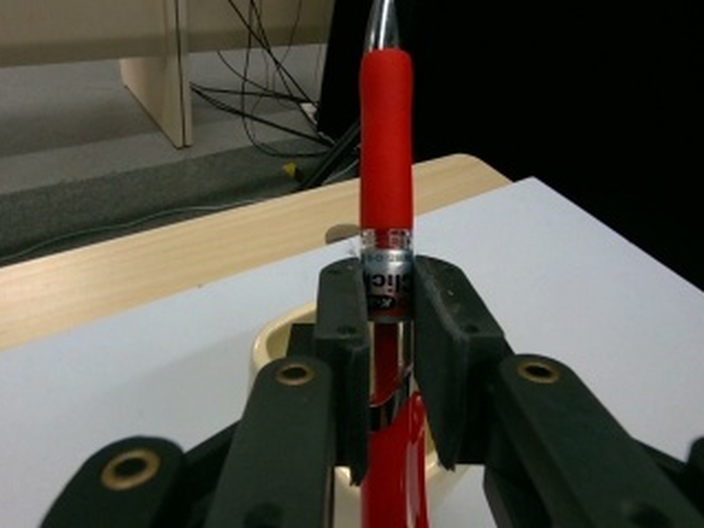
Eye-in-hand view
deeper of the red pen at 386,166 and the spot at 148,190	The spot at 148,190
nearer item, the spot at 56,476 vs the spot at 203,328	The spot at 56,476
camera range to the spot at 526,348	0.357 m
